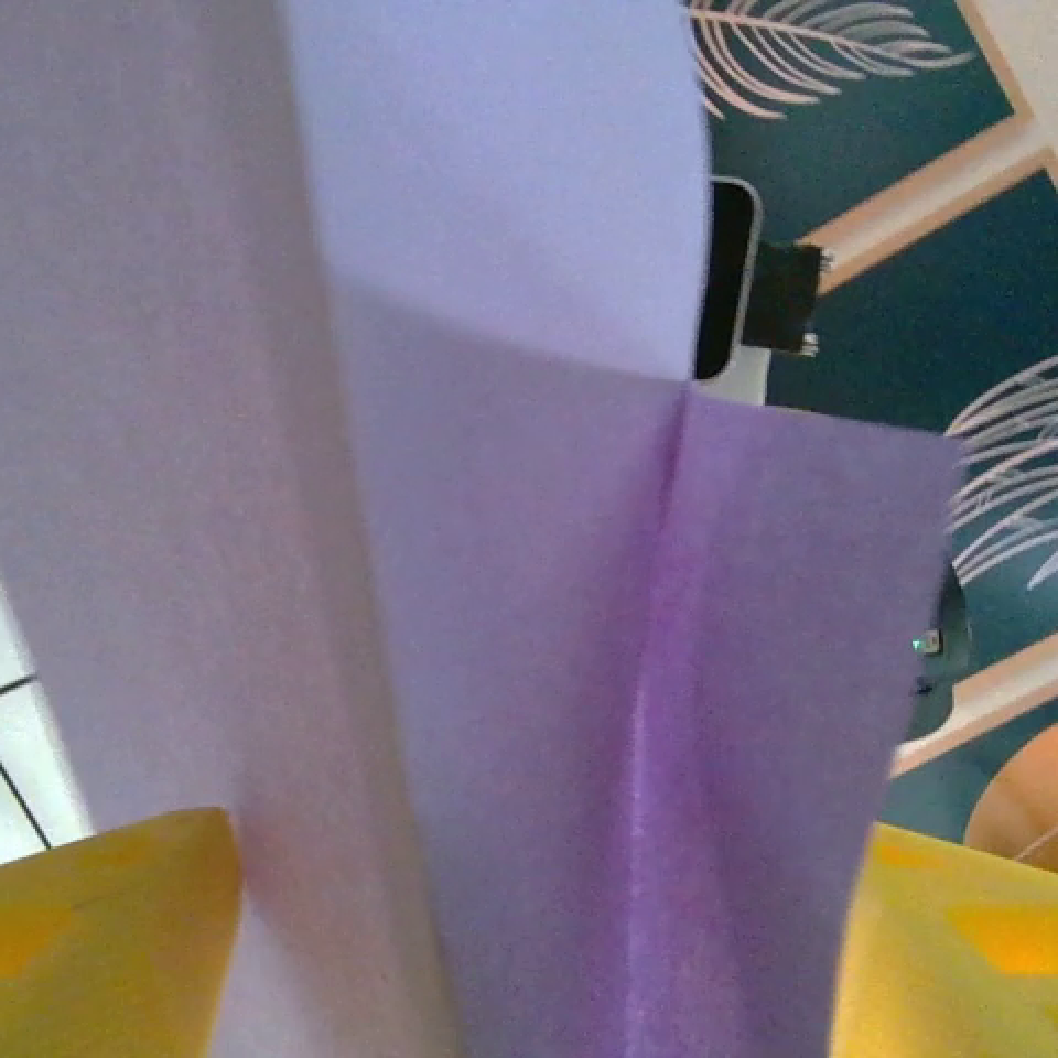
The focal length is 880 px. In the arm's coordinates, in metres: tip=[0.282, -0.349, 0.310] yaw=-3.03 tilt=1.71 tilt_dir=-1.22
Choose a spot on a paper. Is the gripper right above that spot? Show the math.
Paper: pixel (516, 640)
Spot straight below the gripper: (300, 960)
Gap right in the image ≈ -0.023 m (as if seen from straight overhead; perspective puts the point's pixel right of the landing spot)
Gap up in the image ≈ -0.013 m (as if seen from straight overhead; perspective puts the point's pixel above the landing spot)
Image right, in the arm's axes = (cos(yaw), sin(yaw)) = (cos(-3.03), sin(-3.03)) = (-0.994, -0.111)
Image up, in the arm's axes = (-sin(yaw), cos(yaw)) = (0.111, -0.994)
Move = gap right * image right + gap up * image up = -0.023 * (-0.994, -0.111) + (-0.013) * (0.111, -0.994) = (0.021, 0.015) m
Target = tip + move = (0.282, -0.349) + (0.021, 0.015) = (0.303, -0.334) m
Length of the move = sqrt(0.021^2 + 0.015^2) = 0.026 m
Lined up (within 0.02 m)? 0.026 >= 0.02, so no
